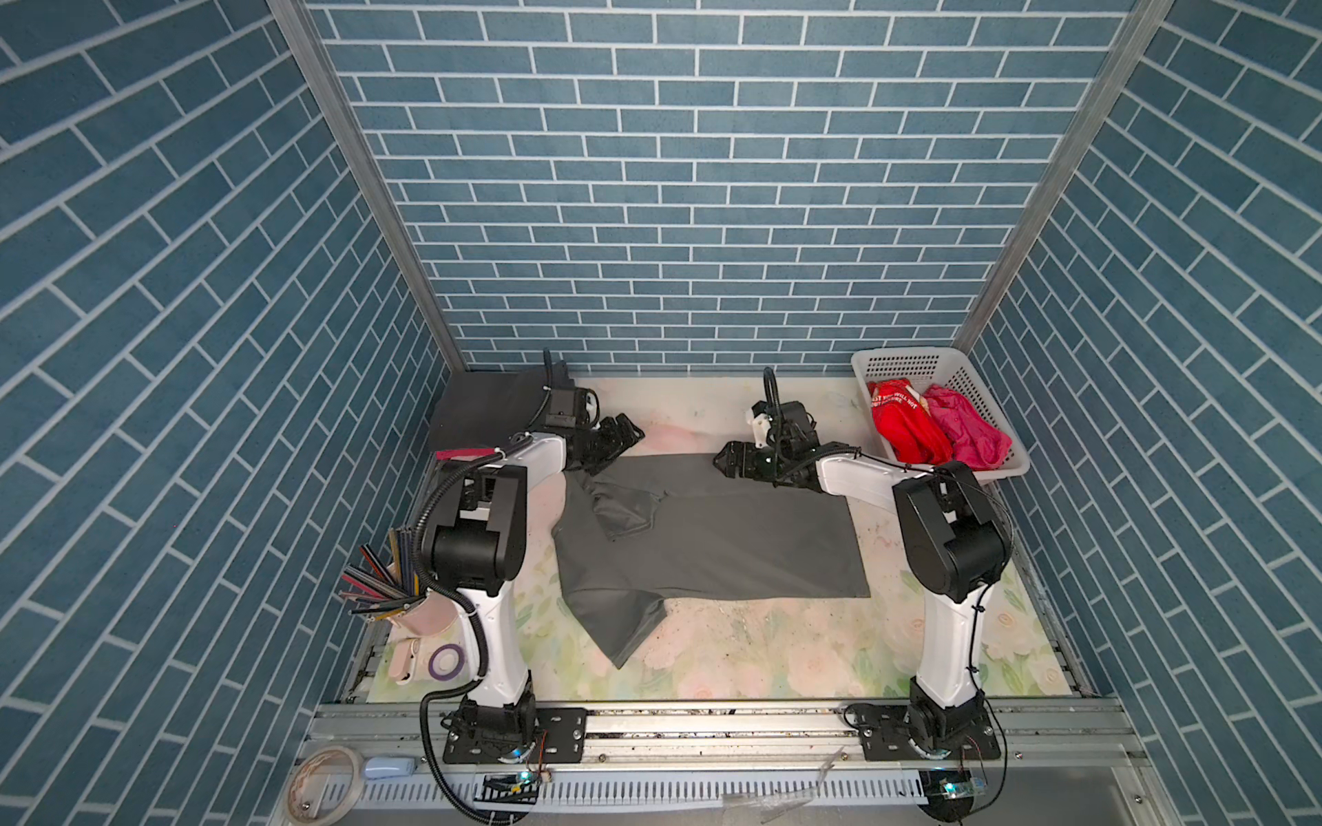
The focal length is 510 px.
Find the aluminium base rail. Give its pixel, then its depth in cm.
(343, 736), 76.2 cm
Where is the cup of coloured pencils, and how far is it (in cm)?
(401, 595), 80.4 cm
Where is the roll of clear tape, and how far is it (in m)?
(324, 784), 0.717 m
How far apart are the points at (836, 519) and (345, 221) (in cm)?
101.5
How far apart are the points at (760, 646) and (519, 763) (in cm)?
39.7
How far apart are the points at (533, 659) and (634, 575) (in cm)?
21.1
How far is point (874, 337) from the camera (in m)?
1.189
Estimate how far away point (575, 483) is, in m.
1.034
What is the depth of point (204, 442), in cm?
59.1
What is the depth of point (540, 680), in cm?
80.6
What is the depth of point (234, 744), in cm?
63.4
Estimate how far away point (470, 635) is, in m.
0.586
